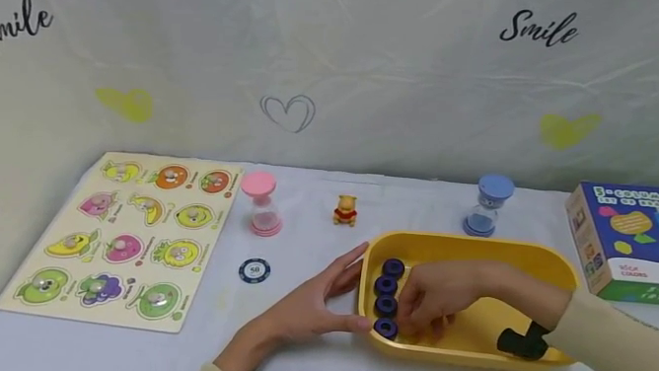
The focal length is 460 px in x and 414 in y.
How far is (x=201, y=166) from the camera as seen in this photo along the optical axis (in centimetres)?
72.5

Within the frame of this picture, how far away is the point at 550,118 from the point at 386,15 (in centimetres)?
27.7

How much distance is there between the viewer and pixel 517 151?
686 millimetres

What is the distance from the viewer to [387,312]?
1.733 ft

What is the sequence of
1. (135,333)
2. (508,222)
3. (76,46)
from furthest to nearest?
(508,222)
(76,46)
(135,333)

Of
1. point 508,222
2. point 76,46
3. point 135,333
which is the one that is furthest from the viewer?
point 508,222

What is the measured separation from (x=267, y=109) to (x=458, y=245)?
0.337 metres

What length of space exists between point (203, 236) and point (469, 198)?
383mm

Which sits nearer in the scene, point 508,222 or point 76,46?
point 76,46

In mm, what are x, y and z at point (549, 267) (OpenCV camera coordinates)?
(265, 111, 547)

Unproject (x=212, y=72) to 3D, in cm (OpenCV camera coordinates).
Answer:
(-15.5, -16.6, 63.0)

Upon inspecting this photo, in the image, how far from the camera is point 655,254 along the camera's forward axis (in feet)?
1.772

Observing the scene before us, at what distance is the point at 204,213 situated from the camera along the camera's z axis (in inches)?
25.76

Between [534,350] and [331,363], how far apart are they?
213 millimetres

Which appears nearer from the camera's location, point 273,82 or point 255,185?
point 255,185

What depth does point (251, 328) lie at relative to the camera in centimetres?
47.3

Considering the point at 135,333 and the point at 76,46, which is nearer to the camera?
the point at 135,333

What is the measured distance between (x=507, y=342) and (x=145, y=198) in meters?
0.521

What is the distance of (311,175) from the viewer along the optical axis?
2.377 feet

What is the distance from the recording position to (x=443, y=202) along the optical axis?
0.673 metres

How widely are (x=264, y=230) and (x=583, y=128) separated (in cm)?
46.5

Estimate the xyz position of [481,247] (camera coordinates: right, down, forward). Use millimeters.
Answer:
(189, 86, 567)

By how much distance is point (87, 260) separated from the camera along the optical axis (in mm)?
601
